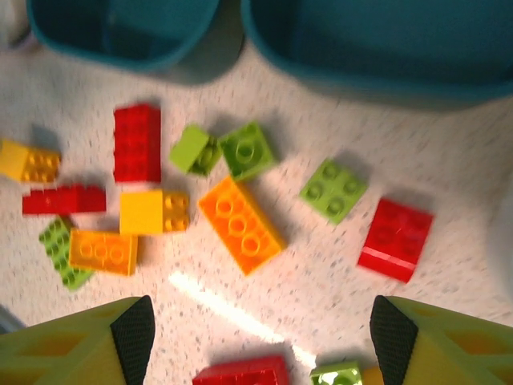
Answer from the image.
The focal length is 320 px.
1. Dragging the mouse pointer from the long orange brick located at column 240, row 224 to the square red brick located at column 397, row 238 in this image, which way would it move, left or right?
Right.
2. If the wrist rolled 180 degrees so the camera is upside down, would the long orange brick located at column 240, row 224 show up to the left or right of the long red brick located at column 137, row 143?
Left.
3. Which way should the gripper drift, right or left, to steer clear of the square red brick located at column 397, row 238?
Left.
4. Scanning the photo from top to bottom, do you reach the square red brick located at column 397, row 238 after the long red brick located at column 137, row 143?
Yes.
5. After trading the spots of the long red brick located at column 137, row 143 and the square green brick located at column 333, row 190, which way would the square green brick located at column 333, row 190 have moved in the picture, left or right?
Left.
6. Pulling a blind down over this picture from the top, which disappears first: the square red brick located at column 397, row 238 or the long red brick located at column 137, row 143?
The long red brick.
